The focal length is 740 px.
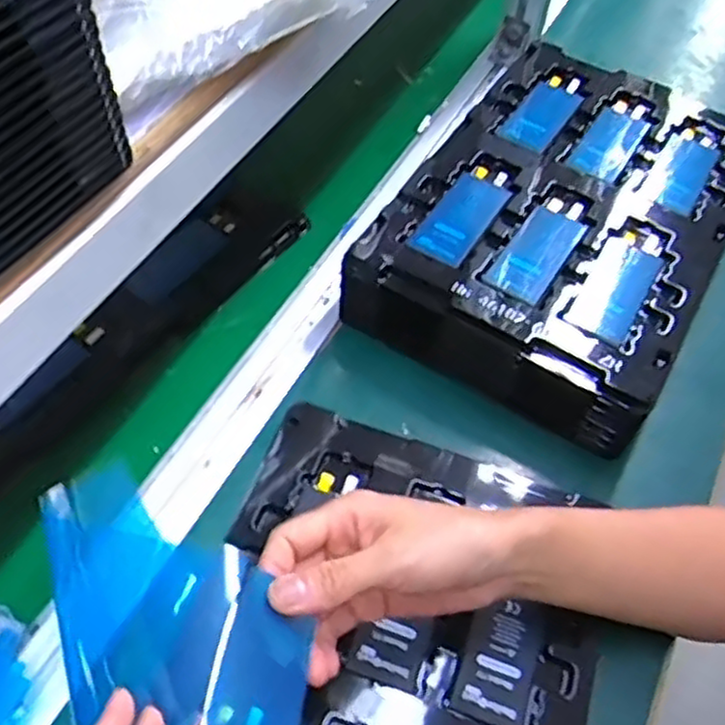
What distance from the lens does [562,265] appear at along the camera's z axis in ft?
1.740

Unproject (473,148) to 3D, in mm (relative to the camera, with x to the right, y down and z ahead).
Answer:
(89, -172, 593)

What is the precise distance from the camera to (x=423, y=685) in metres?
0.410

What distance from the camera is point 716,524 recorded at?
427 mm

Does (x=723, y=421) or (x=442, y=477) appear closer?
(x=442, y=477)

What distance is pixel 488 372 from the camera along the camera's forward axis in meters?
0.517

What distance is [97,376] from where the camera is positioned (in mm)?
557

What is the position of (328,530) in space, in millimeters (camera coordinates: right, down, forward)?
(-17, 83, 367)

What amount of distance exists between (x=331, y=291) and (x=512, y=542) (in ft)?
0.946

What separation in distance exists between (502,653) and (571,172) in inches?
14.40

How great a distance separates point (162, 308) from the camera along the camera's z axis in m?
0.585

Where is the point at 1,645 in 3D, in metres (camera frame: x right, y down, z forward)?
(-0.198, 0.155, 0.407)

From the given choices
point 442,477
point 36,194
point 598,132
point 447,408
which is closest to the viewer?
point 36,194

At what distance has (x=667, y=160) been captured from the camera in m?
0.590

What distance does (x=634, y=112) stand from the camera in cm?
63.0

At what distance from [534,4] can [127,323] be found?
51.1 centimetres

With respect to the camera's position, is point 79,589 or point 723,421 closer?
point 79,589

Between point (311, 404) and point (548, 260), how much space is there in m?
0.197

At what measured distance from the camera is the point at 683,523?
42.4 cm

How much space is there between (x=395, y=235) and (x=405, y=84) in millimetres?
294

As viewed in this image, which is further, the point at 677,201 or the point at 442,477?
the point at 677,201

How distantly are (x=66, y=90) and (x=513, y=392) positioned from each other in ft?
1.125

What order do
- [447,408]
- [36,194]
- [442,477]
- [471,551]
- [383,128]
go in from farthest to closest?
[383,128] > [447,408] > [442,477] > [471,551] > [36,194]
